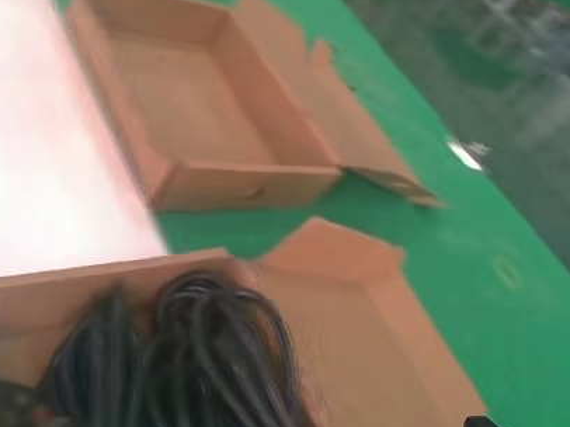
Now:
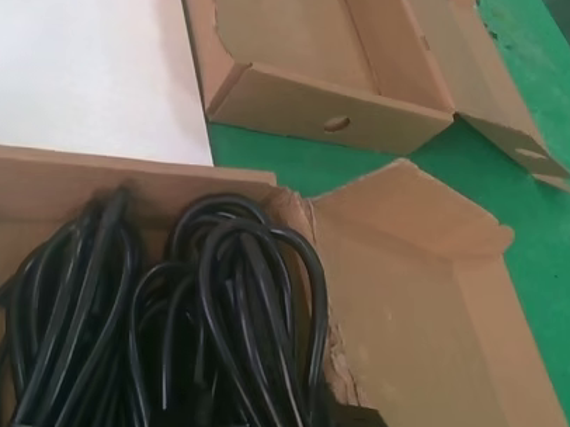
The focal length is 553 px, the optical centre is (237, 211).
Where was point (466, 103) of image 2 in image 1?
[348, 157]
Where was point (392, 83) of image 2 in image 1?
[285, 149]
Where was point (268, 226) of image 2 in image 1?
[232, 291]
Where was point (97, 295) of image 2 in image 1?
[122, 374]
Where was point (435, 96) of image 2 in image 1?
[323, 155]
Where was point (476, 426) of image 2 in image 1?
[411, 408]
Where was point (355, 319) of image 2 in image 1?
[307, 346]
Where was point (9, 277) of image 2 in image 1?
[40, 378]
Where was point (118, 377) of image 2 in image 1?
out of view
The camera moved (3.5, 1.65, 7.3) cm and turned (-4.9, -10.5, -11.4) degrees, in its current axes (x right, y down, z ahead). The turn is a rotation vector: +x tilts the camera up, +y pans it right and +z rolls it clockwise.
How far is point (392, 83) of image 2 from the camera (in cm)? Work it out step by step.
Match in image 1: (285, 149)
Lens distortion: small
Without the rotation = (285, 149) rotated by (4.9, 10.5, 11.4) degrees = (408, 119)
Disparity in y = 119 - 83 = 36 px
Pixels from centre = 119 - 211 = -92 px
Depth = (focal length * move down - pixels from centre * move ahead) / disparity = (553 * 1.65 - (-92) * 7.3) / 36 = (912.45 - (-671.6)) / 36 = 1584.05 / 36 = 44.0 cm
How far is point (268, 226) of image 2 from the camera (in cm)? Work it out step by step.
Match in image 1: (232, 291)
Lens distortion: small
Without the rotation = (232, 291) rotated by (4.9, 10.5, 11.4) degrees = (322, 252)
Disparity in x = 322 - 268 = 54 px
Pixels from centre = 322 - 237 = 85 px
Depth = (focal length * move right - pixels from centre * move ahead) / disparity = (553 * 3.5 - 85 * 7.3) / 54 = (1935.5 - 620.5) / 54 = 1315 / 54 = 24.4 cm
